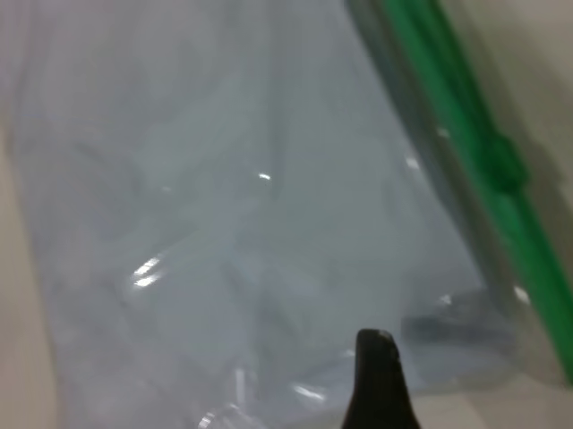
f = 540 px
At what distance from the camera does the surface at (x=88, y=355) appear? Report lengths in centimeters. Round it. 26 cm
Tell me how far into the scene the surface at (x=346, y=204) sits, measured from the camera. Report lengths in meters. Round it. 0.17 m
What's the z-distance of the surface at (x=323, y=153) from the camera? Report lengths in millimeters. 176 mm
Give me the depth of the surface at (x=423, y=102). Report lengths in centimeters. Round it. 16 cm
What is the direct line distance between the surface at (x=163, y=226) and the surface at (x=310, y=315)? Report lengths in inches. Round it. 3 in
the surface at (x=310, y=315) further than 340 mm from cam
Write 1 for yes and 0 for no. 0
